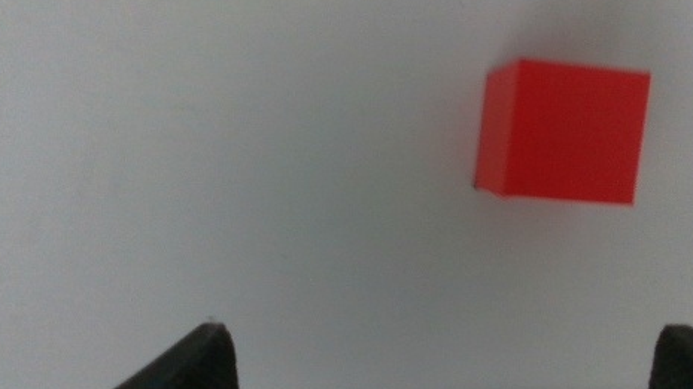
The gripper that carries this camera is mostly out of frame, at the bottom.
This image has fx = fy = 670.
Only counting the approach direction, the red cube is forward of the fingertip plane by 13.3 cm.
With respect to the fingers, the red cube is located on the right.
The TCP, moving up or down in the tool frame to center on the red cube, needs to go 0.9 cm up.
